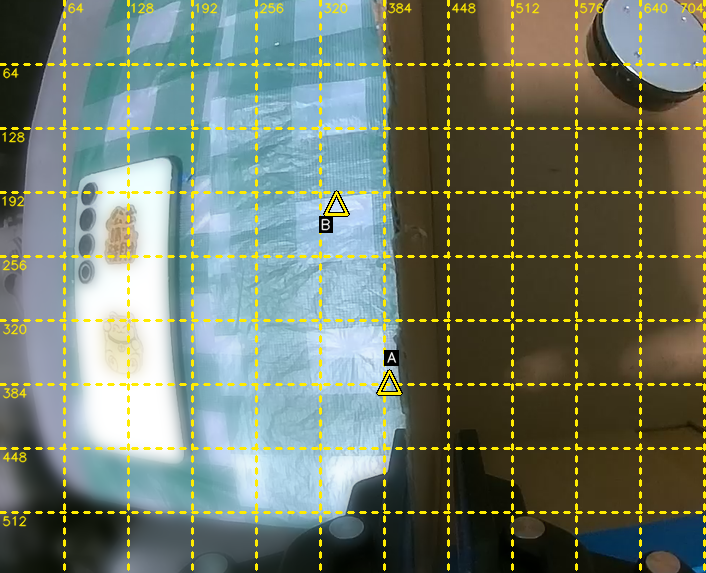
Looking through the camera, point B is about 7.8 inches away.
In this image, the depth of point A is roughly 7.6 inches.
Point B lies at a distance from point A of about 3.3 inches.
